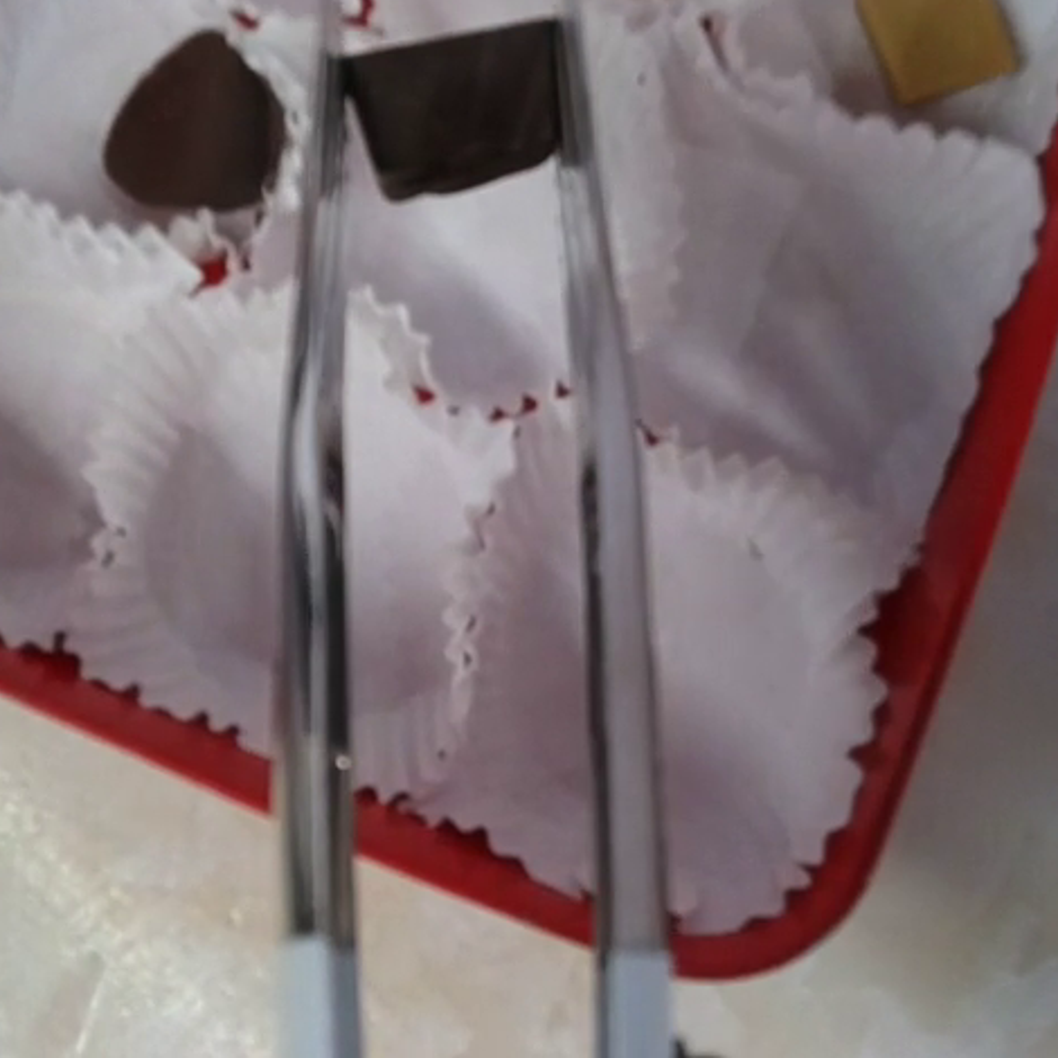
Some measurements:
Teleop here, how wide is the dark chocolate near (196, 133) so I can set the jaws? Tell me briefly. -> About 2.8 cm across.
Let me know the depth of the dark chocolate near (196, 133). Tell me briefly. -> Around 17.9 cm.
